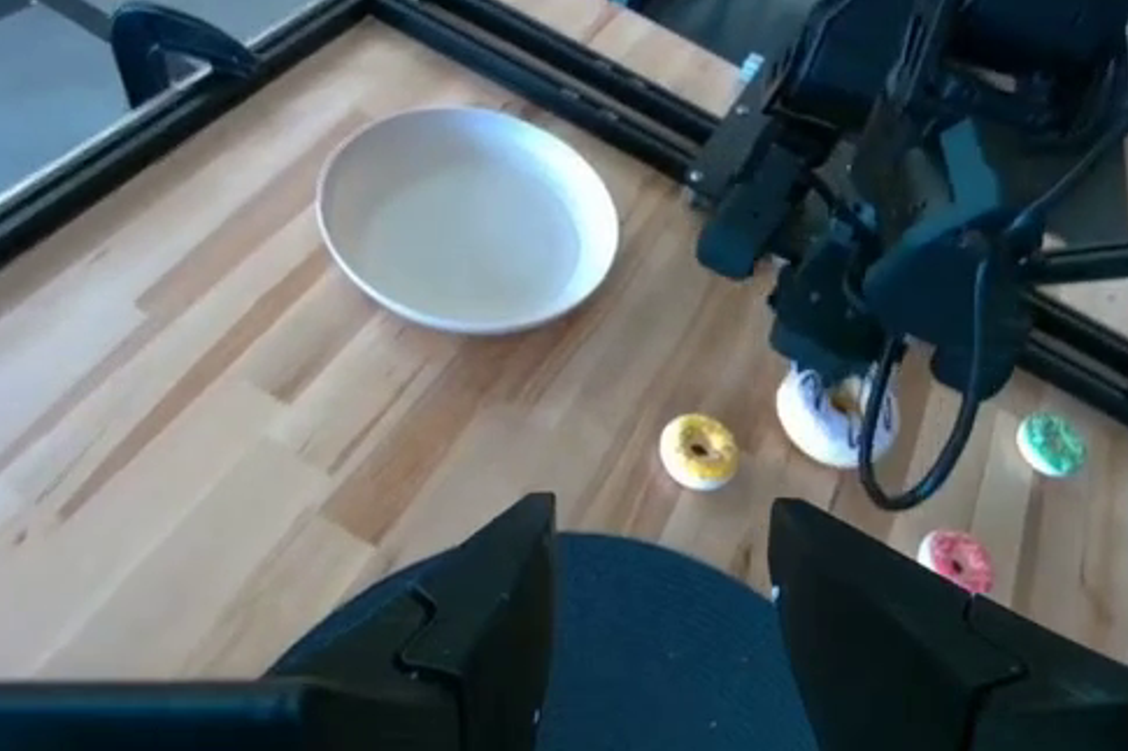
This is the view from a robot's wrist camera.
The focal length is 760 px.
1. A horizontal line sweeps down the photo from the top edge. Which of the white iced donut near (819, 410) or the tiny pink donut near (954, 556) does it touch first?
The white iced donut.
2. Which direction word would guide someone correctly about where the tiny yellow donut near (701, 452) is relative to the tiny pink donut near (954, 556), left or right?
Left.
3. If someone pokes the right side of the tiny pink donut near (954, 556) from the camera's perspective, does it slide closer or farther with respect to the tiny yellow donut near (701, 452)?
Closer.
